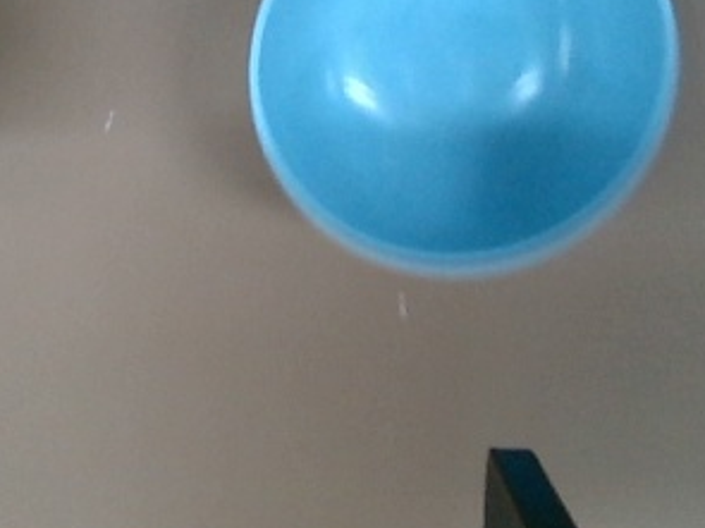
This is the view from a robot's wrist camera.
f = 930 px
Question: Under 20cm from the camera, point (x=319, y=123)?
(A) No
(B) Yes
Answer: (A)

